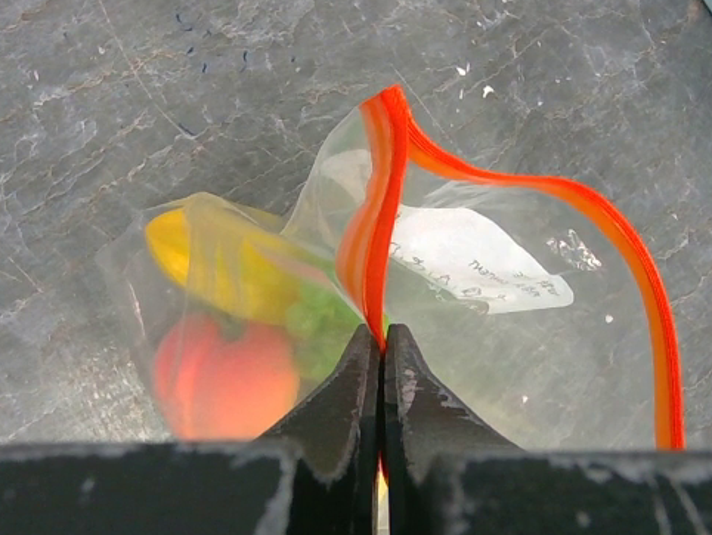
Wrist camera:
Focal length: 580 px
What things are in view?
I can see a clear bag with an orange zip edge, red, yellow and green items inside it, a white label with writing, a grey marbled surface and my dark gripper.
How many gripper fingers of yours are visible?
Two
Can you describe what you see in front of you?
A clear plastic bag with an orange zip edge lies open on a grey, marble-patterned surface. Inside it are rounded red, yellow and green items that look like produce or toy food. The tips of my dark gripper are at the bag's orange edge.
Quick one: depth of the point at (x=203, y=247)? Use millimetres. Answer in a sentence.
It's 364 millimeters away.
